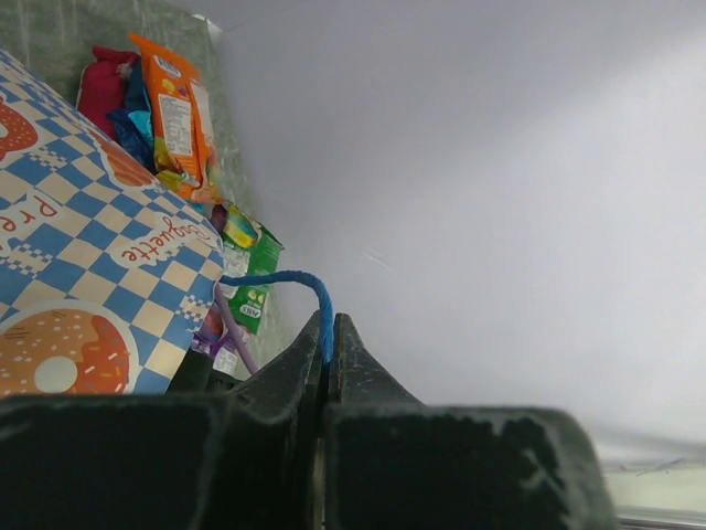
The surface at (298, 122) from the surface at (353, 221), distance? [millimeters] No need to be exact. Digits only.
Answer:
208
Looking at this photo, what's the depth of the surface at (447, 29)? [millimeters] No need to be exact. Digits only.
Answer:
675
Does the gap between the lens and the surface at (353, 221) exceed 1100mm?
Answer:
no
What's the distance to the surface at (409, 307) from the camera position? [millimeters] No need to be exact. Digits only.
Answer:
835
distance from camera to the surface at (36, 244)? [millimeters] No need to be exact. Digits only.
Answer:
176
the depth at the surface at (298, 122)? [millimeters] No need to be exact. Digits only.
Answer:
791
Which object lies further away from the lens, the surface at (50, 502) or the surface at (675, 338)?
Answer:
surface at (675, 338)
